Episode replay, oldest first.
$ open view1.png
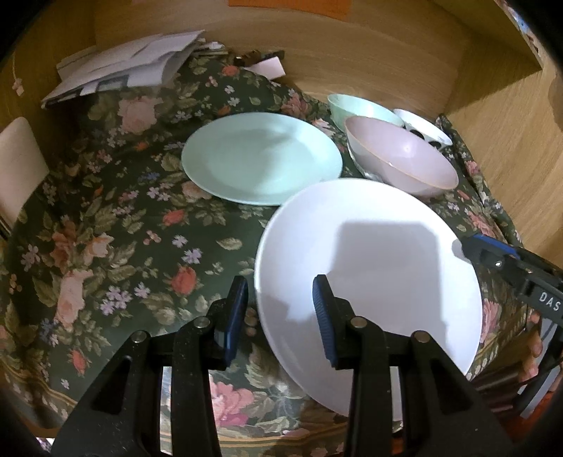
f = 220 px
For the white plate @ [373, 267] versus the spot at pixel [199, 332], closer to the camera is the spot at pixel [199, 332].
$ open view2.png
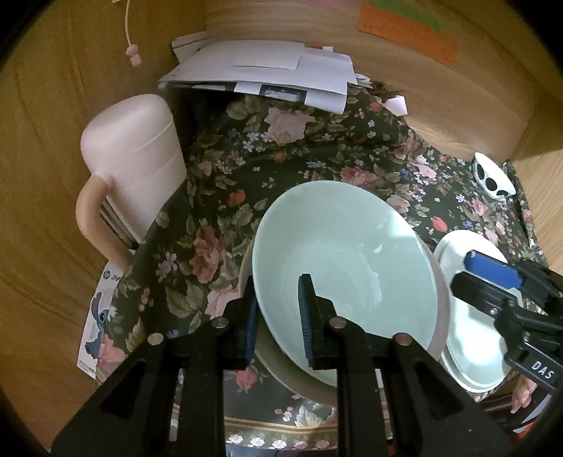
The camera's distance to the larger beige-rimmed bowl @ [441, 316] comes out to 10.7 cm.
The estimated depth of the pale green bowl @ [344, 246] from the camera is 16.4 cm.
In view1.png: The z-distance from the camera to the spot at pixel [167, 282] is 13.6 cm.
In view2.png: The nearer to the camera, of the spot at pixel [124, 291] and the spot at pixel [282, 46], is the spot at pixel [124, 291].
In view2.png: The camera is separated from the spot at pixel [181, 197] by 17.0 cm.
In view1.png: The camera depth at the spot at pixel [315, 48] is 28.5 cm.
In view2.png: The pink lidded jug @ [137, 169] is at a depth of 12.2 cm.
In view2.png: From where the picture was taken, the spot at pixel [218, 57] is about 19.9 cm away.
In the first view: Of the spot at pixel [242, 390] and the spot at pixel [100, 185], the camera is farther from the spot at pixel [100, 185].
